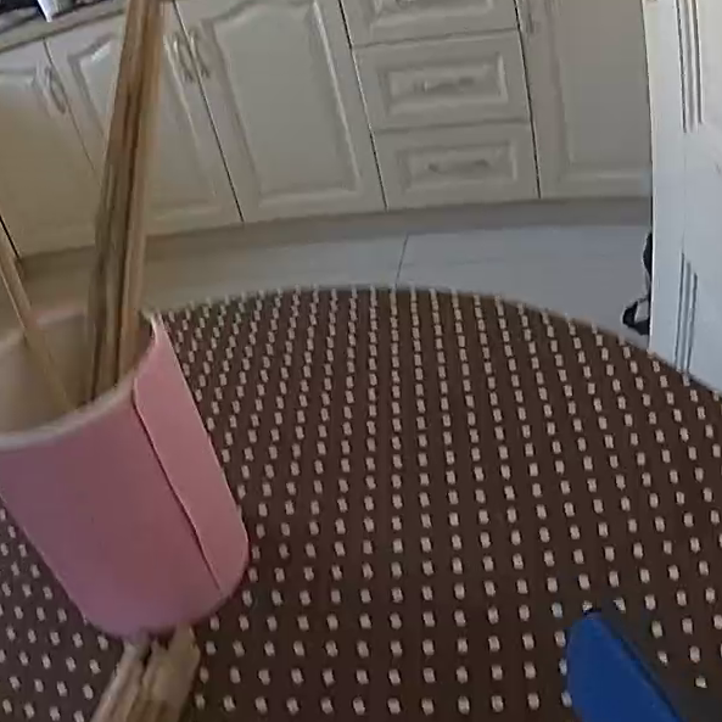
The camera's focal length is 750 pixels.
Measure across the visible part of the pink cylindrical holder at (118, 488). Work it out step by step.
Actual size ≈ 7.5 cm
Opposite edges: (11, 514), (207, 433)
Size in the image = √((207 - 11)² + (514 - 433)²) = 212 px
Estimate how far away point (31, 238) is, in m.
2.21
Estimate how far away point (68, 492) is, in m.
0.23
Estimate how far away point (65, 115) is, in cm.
189.1
